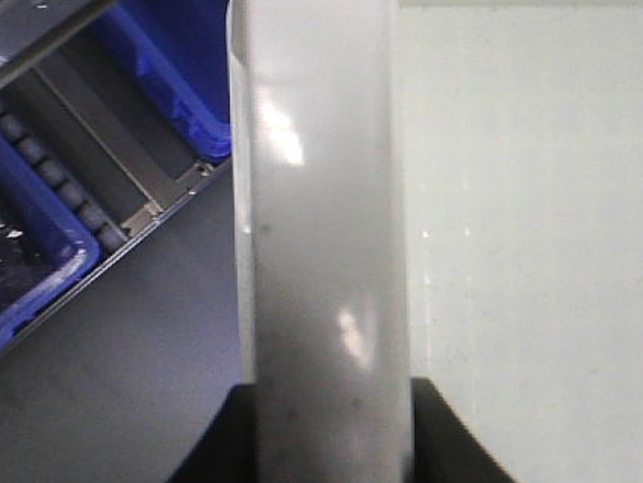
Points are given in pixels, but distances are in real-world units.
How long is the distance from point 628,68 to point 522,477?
6.73 inches

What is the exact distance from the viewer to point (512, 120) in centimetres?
30.3

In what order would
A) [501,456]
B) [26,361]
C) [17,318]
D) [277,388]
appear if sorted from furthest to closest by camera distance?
[26,361], [17,318], [501,456], [277,388]

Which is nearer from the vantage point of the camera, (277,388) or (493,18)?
(277,388)

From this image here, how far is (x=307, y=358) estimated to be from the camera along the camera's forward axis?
0.282 ft

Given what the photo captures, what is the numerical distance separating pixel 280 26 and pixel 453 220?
220mm

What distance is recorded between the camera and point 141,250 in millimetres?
1190

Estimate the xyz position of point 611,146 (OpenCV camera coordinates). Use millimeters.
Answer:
(118, -39, 305)

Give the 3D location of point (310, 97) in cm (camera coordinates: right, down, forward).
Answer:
(-0.1, -1.8, 9.3)

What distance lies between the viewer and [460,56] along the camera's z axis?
30.5cm

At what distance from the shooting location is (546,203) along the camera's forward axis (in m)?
0.30

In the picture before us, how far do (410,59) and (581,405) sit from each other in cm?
15.7

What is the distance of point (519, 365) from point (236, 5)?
0.24 meters

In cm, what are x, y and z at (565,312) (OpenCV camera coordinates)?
(9.9, 2.9, 30.3)

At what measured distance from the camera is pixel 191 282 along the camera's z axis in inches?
48.43

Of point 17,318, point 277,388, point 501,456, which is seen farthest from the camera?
point 17,318

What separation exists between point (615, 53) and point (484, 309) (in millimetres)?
117

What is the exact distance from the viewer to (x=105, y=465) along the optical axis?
3.346 feet

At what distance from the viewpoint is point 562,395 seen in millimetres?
303

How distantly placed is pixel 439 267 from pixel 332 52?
213mm

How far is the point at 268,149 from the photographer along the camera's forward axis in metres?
0.09

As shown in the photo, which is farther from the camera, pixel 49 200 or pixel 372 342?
pixel 49 200

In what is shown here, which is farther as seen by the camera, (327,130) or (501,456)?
(501,456)
